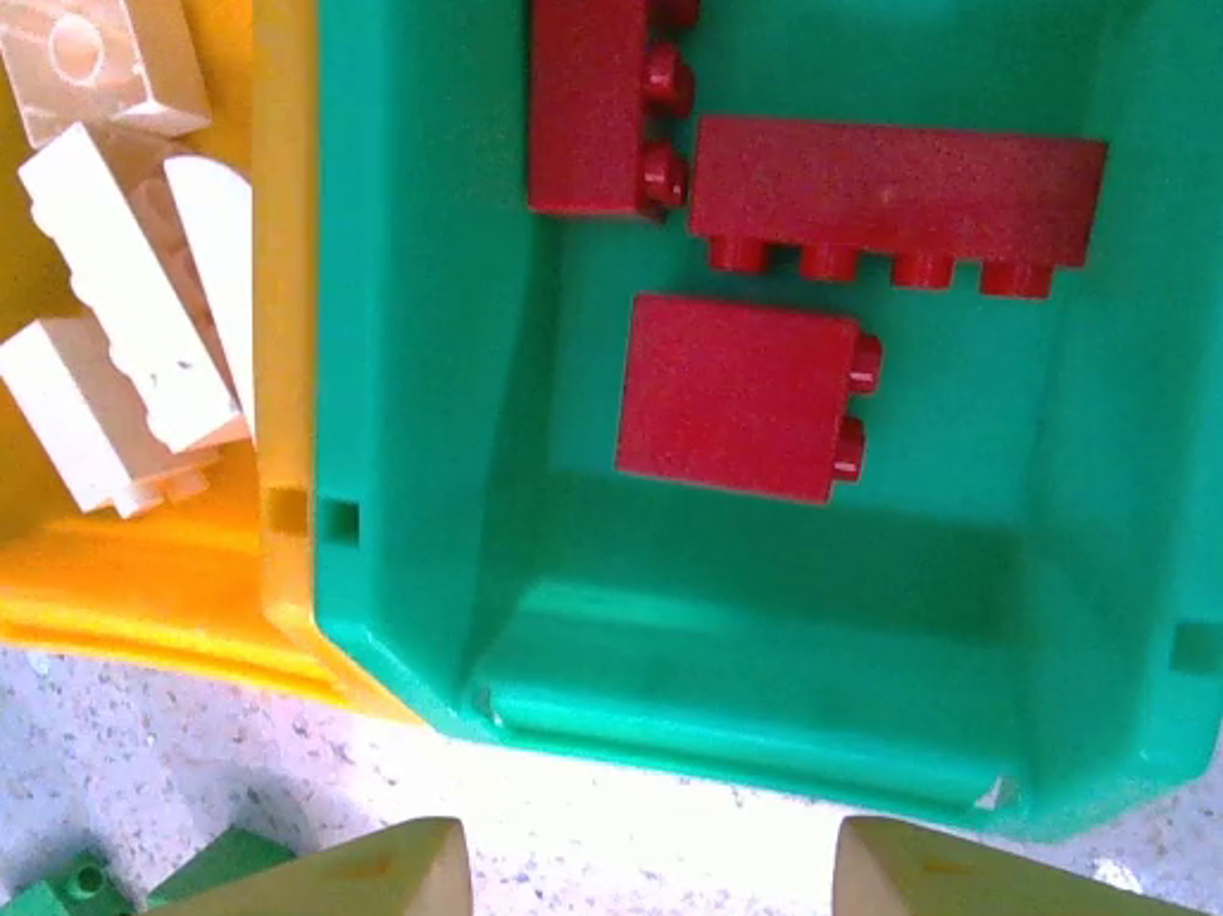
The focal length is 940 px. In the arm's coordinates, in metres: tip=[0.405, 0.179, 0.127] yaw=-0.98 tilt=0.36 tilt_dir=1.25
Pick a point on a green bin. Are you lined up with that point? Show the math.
Green bin: pixel (776, 631)
Where the gripper would land: (764, 592)
Offset right in the image ≈ 0.004 m
Offset up in the image ≈ -0.007 m
Image right, in the arm's axes = (cos(yaw), sin(yaw)) = (cos(-0.98), sin(-0.98)) = (0.557, -0.830)
Image up, in the arm's axes = (-sin(yaw), cos(yaw)) = (0.830, 0.557)
Move = offset right × image right + offset up × image up = 0.004 × (0.557, -0.830) + (-0.007) × (0.830, 0.557) = (-0.004, -0.007) m
Goal = tip + move = (0.405, 0.179) + (-0.004, -0.007) = (0.401, 0.172) m
Length of the move = √((-0.004)² + (-0.007)²) = 0.008 m
Lined up (within 0.02 m)? 0.008 < 0.02, so yes
